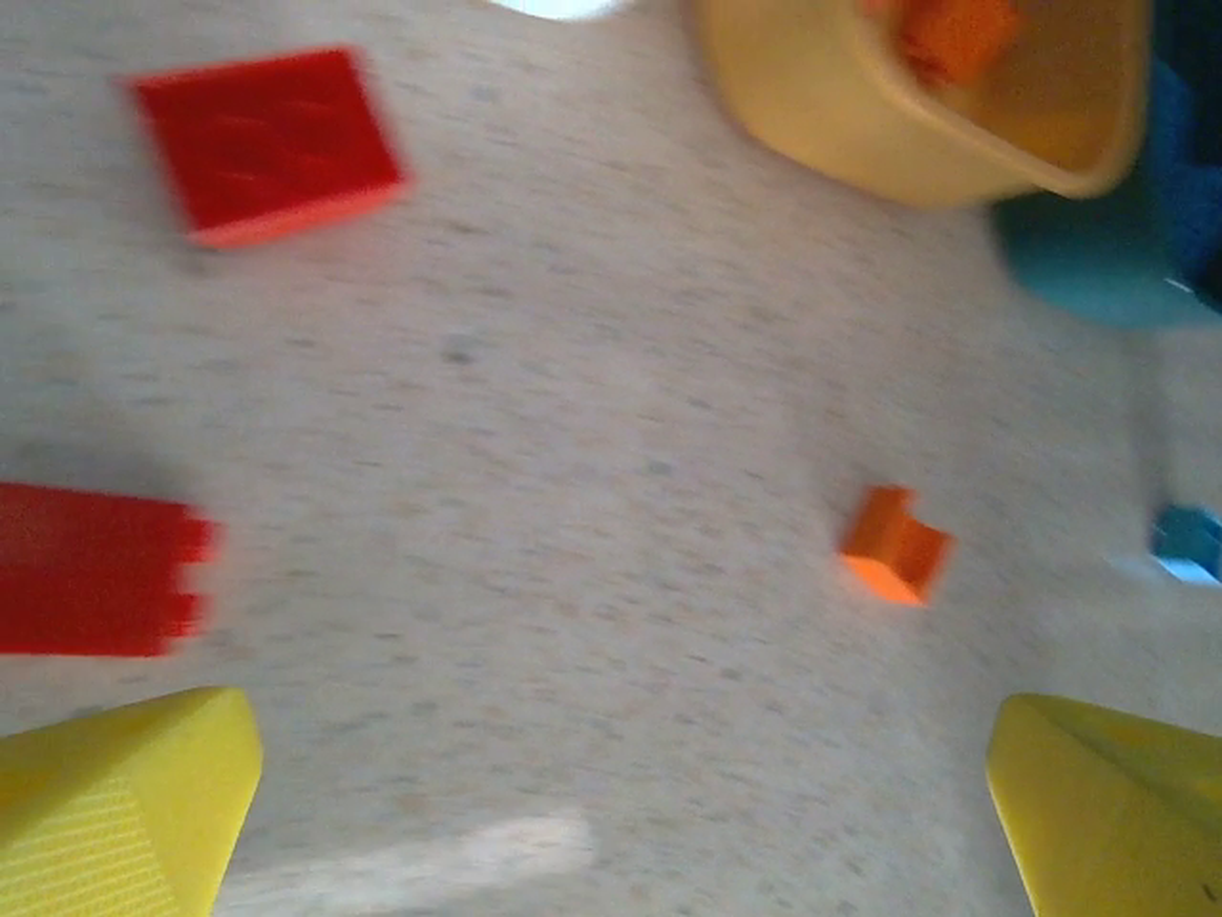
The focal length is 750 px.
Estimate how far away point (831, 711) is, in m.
0.271
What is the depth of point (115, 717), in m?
0.081
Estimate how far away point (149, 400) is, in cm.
16.1
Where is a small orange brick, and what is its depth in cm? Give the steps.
Position in the image: (896, 545)
Opposite edges: (851, 521), (943, 567)
Apparent span = sqrt((943 - 851)**2 + (567 - 521)**2) = 103 px
Actual span ~ 3.8 cm
Distance = focal length * actual span / apparent span = 750 * 3.8 / 103 = 27.7 cm
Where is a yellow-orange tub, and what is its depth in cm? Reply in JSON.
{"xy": [841, 134], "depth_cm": 22.5}
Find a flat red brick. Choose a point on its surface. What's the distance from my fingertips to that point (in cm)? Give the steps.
Where the fingertips would meet: pixel (620, 730), depth ~ 9.3 cm
Flat red brick: pixel (270, 144), depth ~ 15.4 cm
Ahead = object depth - fingertip depth = 15.4 - 9.3 = 6.1 cm
Right of the fingertips ~ -7.2 cm
Down from the fingertips ~ -10.0 cm
Straight-line distance = sqrt(ahead**2 + right**2 + down**2) = sqrt(6.1**2 + (-7.2)**2 + (-10.0)**2) = 13.7 cm
